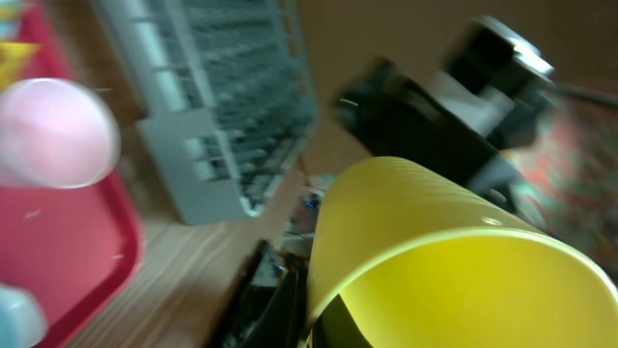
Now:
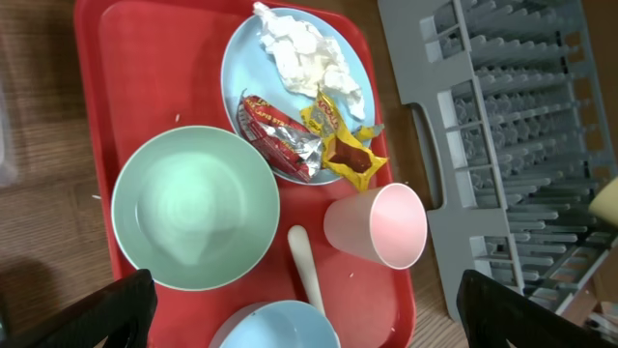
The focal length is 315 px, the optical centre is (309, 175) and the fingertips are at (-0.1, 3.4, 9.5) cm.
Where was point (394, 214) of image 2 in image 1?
[54, 121]
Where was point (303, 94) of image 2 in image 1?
out of view
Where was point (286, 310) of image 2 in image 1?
out of view
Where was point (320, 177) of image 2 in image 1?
out of view
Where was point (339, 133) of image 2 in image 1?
out of view
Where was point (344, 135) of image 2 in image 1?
out of view
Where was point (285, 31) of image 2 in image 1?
out of view
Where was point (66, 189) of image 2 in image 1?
out of view
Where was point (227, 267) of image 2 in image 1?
out of view
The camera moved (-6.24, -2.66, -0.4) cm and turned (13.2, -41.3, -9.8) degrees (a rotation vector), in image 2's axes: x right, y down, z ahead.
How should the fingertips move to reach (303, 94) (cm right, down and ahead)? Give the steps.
In image 1: out of view, so can't triangulate
Depth ≈ 32.2 cm
Right of the camera = (x - centre x) × depth / focal length = (303 - 309) × 32.2 / 315 = -0.6 cm
Down from the camera = (y - centre y) × depth / focal length = (94 - 175) × 32.2 / 315 = -8.3 cm
From the fingertips = (right, down, depth) - fingertips = (-0.6, -8.3, 32.2) - (-0.1, 3.4, 9.5) = (-0.5, -11.7, 22.7) cm
Would the fingertips close on that exact spot? no
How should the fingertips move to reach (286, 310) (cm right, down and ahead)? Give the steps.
In image 1: out of view, so can't triangulate
Depth ≈ 28.7 cm
Right of the camera = (x - centre x) × depth / focal length = (286 - 309) × 28.7 / 315 = -2.1 cm
Down from the camera = (y - centre y) × depth / focal length = (310 - 175) × 28.7 / 315 = 12.3 cm
From the fingertips = (right, down, depth) - fingertips = (-2.1, 12.3, 28.7) - (-0.1, 3.4, 9.5) = (-2.0, 8.9, 19.2) cm
Would the fingertips close on that exact spot? no
